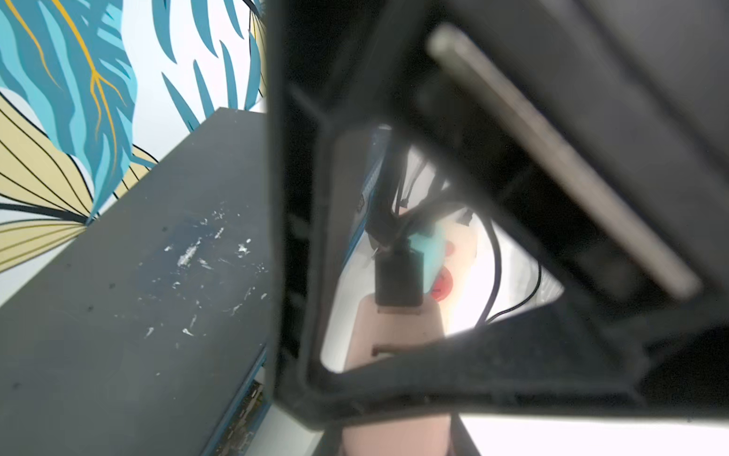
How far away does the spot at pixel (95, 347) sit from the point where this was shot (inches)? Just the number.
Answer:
11.2
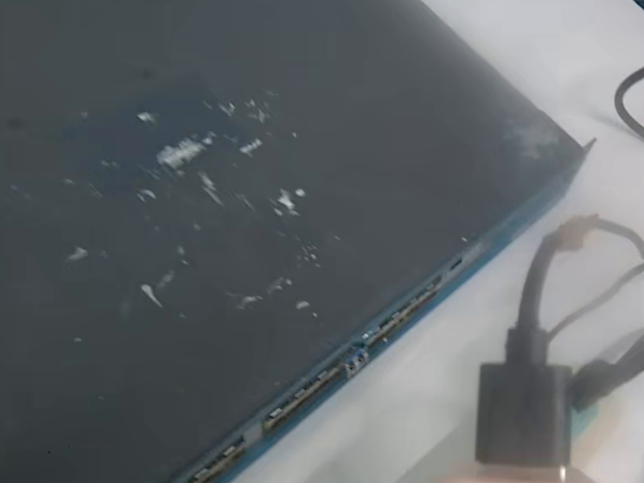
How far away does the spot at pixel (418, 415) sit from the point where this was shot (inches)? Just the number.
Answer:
12.5
